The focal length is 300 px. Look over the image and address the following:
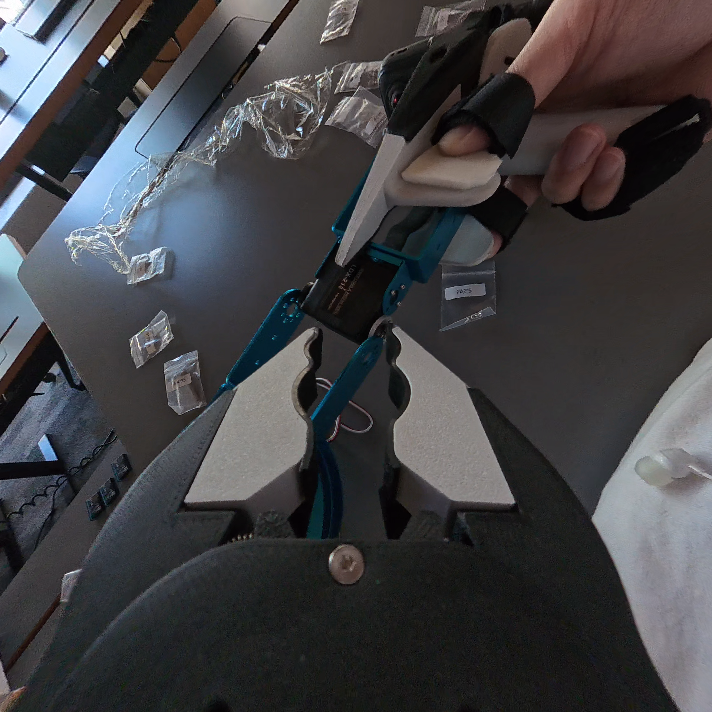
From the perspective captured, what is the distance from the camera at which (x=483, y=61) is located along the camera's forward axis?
144mm

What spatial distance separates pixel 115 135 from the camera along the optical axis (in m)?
1.73

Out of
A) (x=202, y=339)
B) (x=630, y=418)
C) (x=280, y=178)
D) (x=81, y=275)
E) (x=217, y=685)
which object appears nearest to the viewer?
(x=217, y=685)

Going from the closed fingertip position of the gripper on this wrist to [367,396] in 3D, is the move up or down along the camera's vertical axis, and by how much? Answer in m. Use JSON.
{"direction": "down", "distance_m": 0.048}

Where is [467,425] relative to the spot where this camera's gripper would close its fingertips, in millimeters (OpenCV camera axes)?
(31, 33, -72)

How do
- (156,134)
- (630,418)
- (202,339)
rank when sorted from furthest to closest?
(156,134) → (202,339) → (630,418)

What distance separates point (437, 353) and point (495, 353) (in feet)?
0.14

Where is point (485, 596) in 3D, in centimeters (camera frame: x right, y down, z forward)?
(2.0, 3.7, 4.6)

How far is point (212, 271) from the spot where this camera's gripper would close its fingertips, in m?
0.25

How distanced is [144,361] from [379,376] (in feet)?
0.89

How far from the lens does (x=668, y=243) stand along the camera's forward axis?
200 mm

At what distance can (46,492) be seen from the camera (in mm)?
1828

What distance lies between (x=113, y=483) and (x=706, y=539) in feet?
3.39

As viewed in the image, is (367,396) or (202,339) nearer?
(367,396)

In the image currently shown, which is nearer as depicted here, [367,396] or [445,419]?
[445,419]

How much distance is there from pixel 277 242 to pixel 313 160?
0.10m

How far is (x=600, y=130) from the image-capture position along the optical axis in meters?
0.13

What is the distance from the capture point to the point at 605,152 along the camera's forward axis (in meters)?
0.13

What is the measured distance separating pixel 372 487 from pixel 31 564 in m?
1.14

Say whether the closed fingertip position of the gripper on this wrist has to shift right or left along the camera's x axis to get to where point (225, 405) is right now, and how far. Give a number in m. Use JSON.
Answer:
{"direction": "left", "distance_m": 0.038}

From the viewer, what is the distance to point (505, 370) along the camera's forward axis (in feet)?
0.70

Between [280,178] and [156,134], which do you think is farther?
[156,134]

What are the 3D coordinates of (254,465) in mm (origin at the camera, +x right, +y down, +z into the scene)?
(-24, 26, 71)

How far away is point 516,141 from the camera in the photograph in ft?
0.42

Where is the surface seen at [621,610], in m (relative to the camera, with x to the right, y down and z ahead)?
(0.043, 0.041, 0.048)

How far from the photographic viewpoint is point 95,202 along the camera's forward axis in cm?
45.1

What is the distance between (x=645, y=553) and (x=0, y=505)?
3149 millimetres
